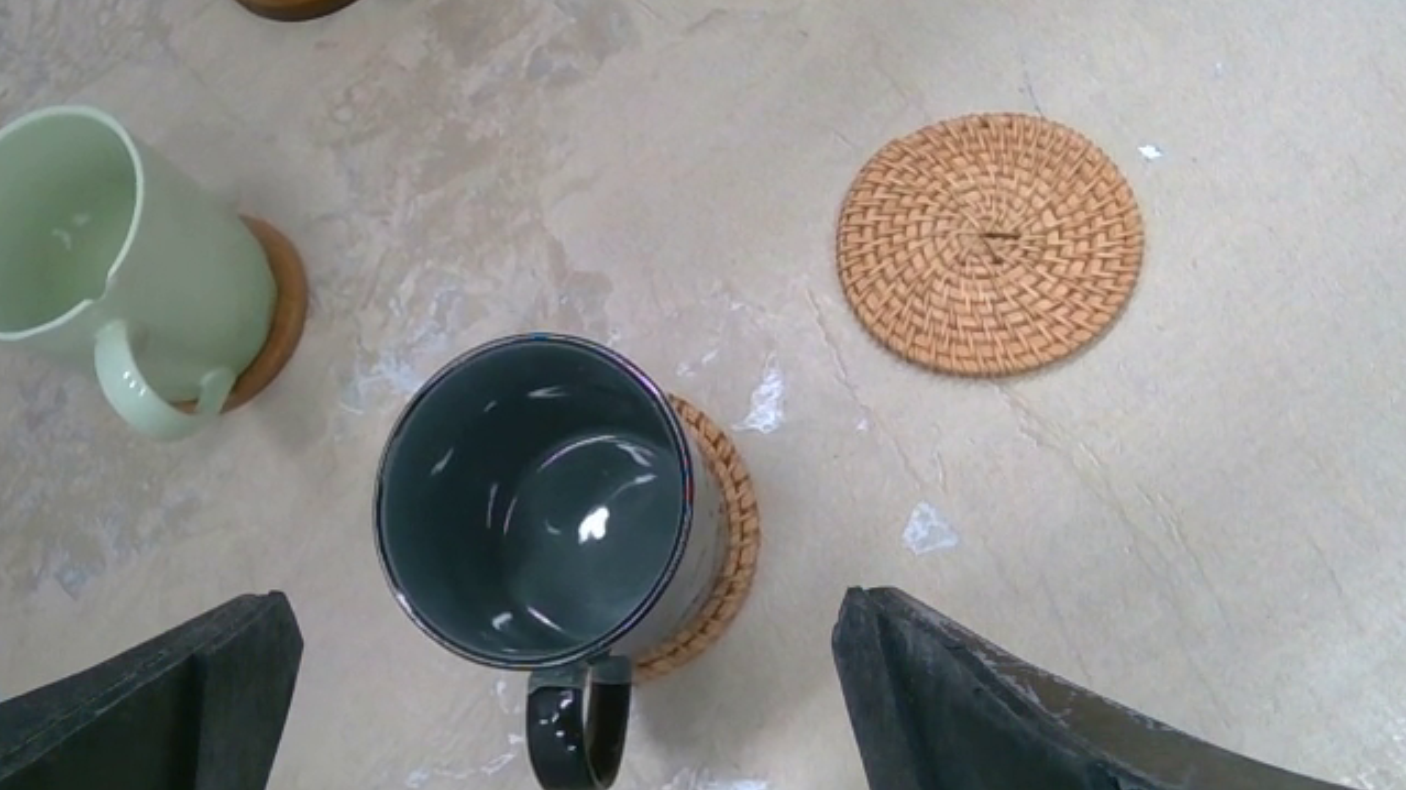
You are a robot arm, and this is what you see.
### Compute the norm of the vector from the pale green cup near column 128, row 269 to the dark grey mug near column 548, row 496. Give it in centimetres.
around 15.8 cm

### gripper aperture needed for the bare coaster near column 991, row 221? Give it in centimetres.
around 9.9 cm

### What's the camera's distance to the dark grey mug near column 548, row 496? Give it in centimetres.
around 33.3 cm

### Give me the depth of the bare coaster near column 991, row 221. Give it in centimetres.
around 32.4 cm

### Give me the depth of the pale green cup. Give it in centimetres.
around 30.9 cm

